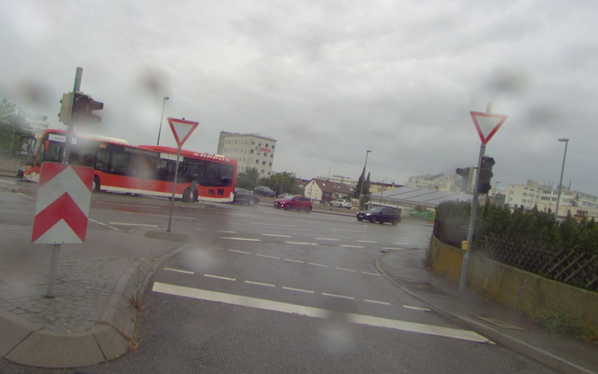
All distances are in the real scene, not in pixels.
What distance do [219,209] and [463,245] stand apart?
646 inches

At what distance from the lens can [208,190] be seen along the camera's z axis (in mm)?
27107

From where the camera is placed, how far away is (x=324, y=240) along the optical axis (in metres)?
17.9

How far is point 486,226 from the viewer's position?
34.5 ft

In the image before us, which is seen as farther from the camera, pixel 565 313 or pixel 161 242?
pixel 161 242

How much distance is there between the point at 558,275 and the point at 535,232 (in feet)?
3.44

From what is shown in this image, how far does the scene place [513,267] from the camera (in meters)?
9.01

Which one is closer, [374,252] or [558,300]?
[558,300]

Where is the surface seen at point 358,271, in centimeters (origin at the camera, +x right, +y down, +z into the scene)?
(155, 213, 1121)

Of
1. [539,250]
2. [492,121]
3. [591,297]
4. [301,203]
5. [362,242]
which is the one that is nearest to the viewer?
[591,297]

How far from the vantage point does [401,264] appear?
13917mm

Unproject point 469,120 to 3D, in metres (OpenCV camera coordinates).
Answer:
(3.95, -1.49, 10.03)

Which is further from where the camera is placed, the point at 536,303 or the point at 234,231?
the point at 234,231

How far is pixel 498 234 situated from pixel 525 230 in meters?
1.11

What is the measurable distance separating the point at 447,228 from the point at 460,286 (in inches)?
84.4

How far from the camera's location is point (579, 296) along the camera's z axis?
730cm

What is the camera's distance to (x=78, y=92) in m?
7.82

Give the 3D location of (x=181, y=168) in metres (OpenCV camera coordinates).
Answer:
(-7.71, -1.14, 27.48)

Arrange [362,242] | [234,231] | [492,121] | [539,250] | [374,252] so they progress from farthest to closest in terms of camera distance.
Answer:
[362,242], [374,252], [234,231], [492,121], [539,250]

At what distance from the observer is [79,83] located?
802 centimetres

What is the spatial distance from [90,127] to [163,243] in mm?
3123

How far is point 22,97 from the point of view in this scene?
3803 mm

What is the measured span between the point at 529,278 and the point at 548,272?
35 centimetres
